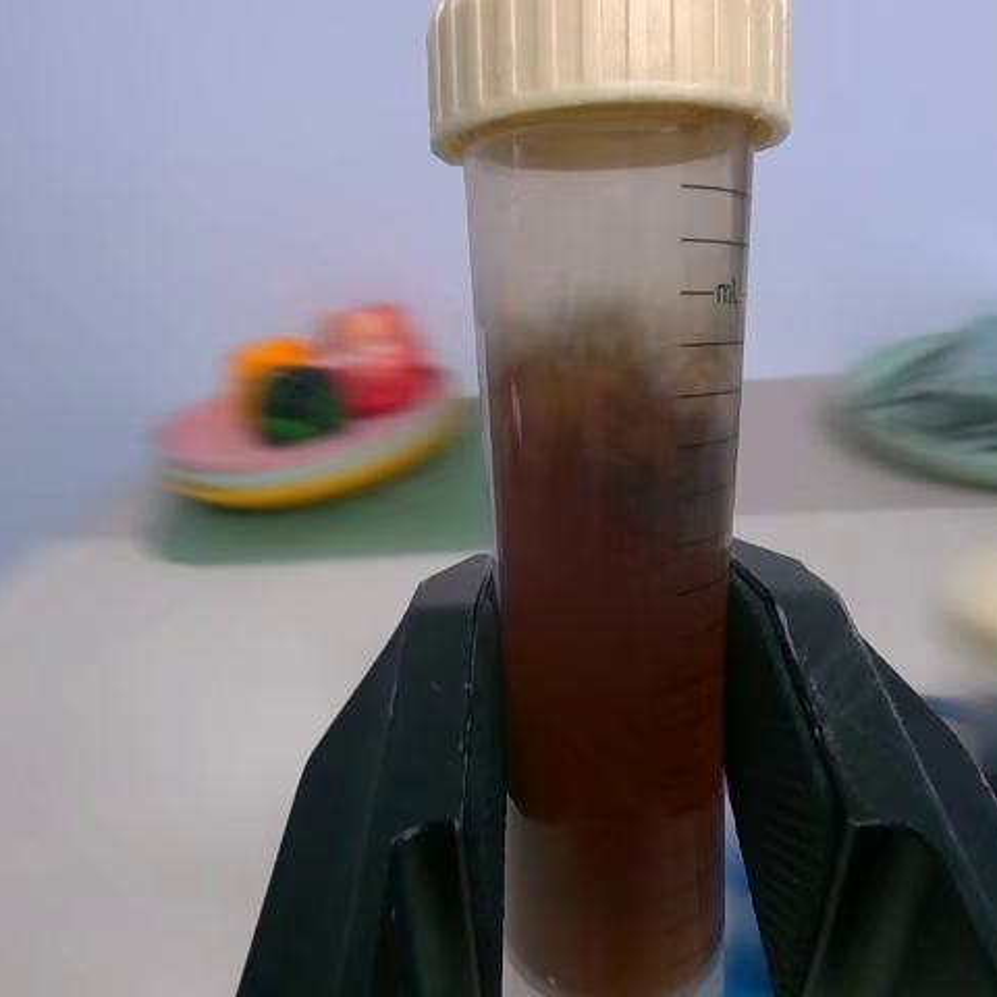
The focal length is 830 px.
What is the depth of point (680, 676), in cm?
7.7
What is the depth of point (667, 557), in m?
0.073
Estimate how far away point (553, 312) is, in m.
0.070
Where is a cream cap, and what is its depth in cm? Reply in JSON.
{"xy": [507, 57], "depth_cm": 6.4}
